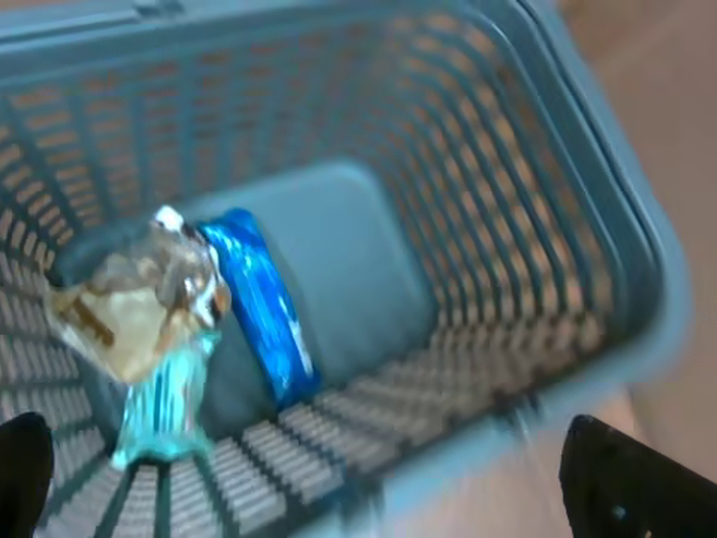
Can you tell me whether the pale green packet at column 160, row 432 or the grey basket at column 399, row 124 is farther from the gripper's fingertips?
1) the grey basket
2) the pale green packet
1)

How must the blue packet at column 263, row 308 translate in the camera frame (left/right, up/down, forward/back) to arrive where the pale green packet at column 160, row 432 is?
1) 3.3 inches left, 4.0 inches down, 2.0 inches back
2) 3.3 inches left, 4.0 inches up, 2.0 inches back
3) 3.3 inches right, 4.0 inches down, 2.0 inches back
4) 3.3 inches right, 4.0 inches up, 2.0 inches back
1)

